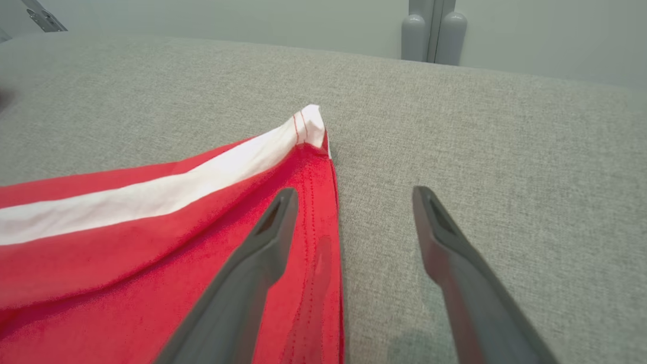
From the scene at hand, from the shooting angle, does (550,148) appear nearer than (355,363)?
No

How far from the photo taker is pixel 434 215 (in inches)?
3.58

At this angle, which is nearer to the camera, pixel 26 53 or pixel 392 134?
pixel 392 134

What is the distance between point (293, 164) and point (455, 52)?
0.416 metres

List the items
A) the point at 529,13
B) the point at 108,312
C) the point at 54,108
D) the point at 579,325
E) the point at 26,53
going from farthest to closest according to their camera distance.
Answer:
the point at 529,13 > the point at 26,53 > the point at 54,108 > the point at 108,312 > the point at 579,325

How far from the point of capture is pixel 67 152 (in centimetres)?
20.7

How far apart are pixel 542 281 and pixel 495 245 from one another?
2.3 cm

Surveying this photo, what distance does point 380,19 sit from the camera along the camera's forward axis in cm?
43.8

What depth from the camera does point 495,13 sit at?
1.245 ft

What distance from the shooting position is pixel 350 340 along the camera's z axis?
4.81 inches

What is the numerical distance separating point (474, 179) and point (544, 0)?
372mm

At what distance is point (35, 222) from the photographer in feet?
0.504

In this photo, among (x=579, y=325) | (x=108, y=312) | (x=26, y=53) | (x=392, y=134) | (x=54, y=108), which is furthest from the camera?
(x=26, y=53)

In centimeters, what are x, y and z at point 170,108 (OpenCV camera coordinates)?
(-11.0, -5.4, 21.3)

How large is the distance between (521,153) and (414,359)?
0.120 meters

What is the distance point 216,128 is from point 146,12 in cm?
56.1

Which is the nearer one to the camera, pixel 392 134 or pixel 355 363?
pixel 355 363

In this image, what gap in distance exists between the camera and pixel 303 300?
5.01 inches

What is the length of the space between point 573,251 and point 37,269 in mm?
254

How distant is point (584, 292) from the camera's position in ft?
0.379

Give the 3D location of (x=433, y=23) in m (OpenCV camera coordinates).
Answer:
(0.170, -0.244, 0.425)

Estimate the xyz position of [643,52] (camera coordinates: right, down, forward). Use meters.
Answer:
(0.440, -0.178, 0.343)

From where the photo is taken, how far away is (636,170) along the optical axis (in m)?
0.137
